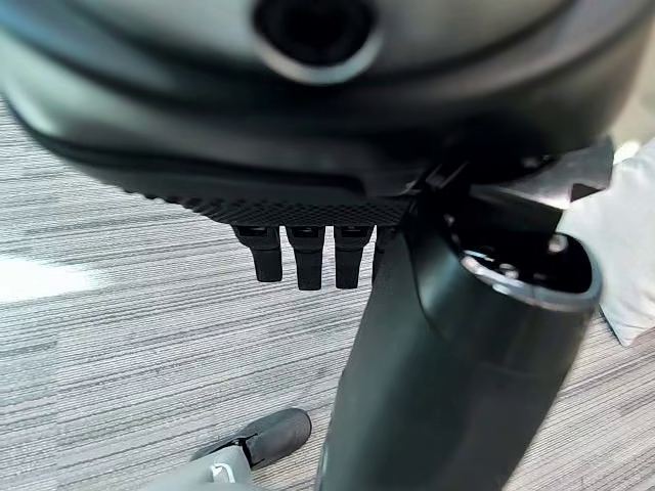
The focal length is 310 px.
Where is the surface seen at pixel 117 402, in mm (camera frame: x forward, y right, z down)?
(504, -366, 236)

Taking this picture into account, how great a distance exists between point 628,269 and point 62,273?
1146 mm

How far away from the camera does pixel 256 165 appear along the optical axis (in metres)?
0.059

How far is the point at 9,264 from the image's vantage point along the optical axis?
0.537m

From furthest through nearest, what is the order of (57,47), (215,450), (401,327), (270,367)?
(270,367) > (215,450) > (401,327) > (57,47)

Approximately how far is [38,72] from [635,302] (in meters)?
0.969

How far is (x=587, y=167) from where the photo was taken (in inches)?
2.49

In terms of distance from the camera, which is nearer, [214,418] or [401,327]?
[401,327]

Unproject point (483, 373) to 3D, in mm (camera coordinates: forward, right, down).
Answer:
(59, 27, 22)

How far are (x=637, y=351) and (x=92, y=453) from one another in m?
1.064

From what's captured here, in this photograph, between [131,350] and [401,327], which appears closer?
[401,327]

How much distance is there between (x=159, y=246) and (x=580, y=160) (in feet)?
2.124

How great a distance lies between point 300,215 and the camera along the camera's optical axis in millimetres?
83

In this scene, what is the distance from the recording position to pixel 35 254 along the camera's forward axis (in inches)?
21.52

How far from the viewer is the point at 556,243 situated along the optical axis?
0.204ft

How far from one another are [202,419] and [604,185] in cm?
60.7

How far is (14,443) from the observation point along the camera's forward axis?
0.467m

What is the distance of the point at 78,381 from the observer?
0.504m

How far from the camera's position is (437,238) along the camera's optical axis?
61mm

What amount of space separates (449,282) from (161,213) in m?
0.657

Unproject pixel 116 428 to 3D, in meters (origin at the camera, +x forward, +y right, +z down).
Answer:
(0.495, -0.362, 0.273)

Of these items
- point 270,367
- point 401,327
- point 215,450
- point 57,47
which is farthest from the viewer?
point 270,367
